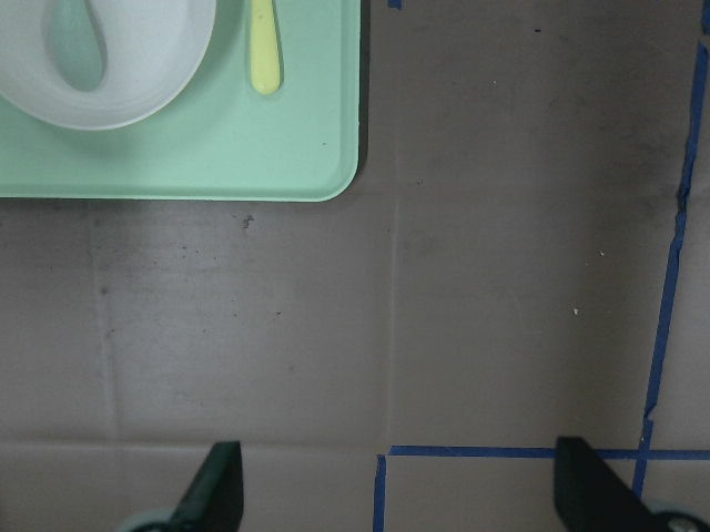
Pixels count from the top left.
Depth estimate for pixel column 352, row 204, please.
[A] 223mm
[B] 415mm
[B] 415mm
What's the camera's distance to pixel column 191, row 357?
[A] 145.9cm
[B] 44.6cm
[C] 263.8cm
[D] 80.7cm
[B] 44.6cm
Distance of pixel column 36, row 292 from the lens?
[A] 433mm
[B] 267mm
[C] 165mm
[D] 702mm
[A] 433mm
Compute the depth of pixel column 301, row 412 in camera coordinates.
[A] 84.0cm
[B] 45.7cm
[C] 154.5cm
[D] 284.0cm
[B] 45.7cm
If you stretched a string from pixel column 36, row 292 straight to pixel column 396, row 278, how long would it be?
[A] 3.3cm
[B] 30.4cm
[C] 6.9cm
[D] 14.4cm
[B] 30.4cm
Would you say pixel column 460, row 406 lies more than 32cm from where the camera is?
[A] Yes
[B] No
[A] Yes
